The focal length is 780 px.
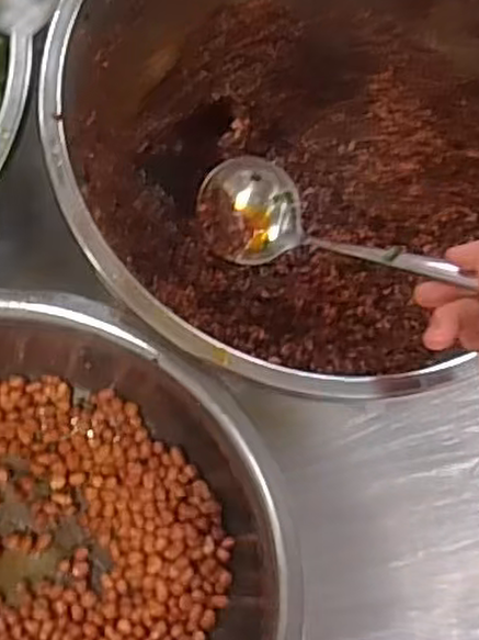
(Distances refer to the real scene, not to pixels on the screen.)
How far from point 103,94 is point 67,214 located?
0.141 m

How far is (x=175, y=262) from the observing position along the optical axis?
1.819ft

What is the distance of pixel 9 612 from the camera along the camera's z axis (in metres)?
0.524

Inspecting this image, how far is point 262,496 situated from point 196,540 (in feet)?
0.286

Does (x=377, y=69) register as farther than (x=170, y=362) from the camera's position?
Yes

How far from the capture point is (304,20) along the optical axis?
2.013 ft

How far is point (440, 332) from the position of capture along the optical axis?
0.373 meters

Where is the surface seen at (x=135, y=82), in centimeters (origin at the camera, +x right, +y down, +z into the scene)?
(-7.7, -17.6, 57.2)

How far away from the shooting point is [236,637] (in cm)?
49.0

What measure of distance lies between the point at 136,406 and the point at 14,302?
4.73 inches

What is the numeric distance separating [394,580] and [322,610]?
0.056 meters

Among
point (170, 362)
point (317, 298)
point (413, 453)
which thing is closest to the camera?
point (170, 362)

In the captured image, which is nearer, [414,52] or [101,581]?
[101,581]

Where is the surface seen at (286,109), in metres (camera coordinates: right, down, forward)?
(0.036, -0.163, 0.600)

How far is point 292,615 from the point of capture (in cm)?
43.7

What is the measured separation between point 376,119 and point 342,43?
0.235 ft

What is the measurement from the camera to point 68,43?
0.455 meters

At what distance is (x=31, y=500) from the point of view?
0.549 m

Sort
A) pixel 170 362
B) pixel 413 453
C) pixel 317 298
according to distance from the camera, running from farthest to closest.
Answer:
pixel 413 453
pixel 317 298
pixel 170 362

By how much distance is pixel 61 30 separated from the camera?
453 mm

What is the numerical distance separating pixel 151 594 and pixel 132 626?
0.079ft

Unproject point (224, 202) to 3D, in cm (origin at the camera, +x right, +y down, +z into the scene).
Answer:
(-0.9, -7.1, 46.5)
